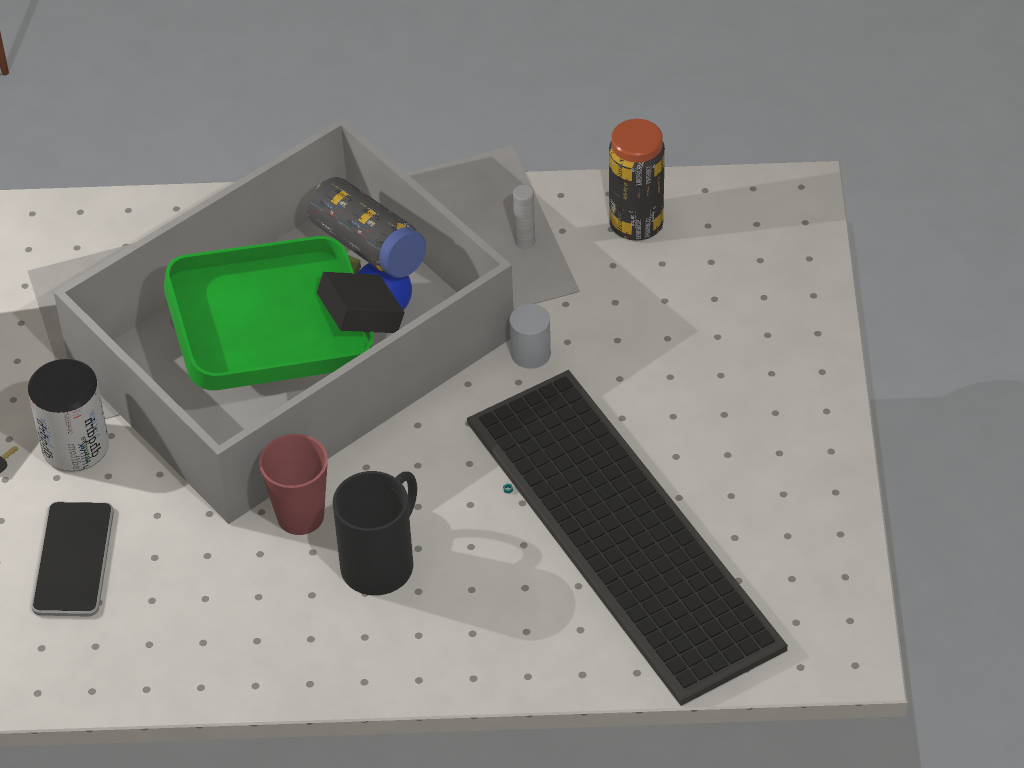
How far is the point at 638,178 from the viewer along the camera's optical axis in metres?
3.487

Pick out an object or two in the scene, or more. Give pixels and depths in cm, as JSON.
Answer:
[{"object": "tray", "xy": [259, 313], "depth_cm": 339.2}, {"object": "cylinder", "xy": [524, 216], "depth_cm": 352.6}]

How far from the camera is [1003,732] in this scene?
4050mm

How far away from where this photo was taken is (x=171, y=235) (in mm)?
3450

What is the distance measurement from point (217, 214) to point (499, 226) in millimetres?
334

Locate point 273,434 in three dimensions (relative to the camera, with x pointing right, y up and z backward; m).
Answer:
(-0.252, -0.053, -3.283)

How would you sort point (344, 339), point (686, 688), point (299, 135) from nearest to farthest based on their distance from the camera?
point (686, 688), point (344, 339), point (299, 135)

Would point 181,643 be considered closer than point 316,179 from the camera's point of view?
Yes

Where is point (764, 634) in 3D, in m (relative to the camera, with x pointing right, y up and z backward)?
(0.260, -0.258, -3.201)

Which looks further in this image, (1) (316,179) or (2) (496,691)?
(1) (316,179)

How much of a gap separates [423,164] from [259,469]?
4.883 feet

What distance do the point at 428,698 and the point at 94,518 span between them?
429 mm

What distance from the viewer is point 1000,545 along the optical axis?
166.99 inches

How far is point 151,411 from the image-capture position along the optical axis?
3335mm

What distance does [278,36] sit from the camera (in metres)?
4.911

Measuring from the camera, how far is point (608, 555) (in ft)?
10.728

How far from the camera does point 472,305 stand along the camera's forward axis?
339.0cm

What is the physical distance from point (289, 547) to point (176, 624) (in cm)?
15.0
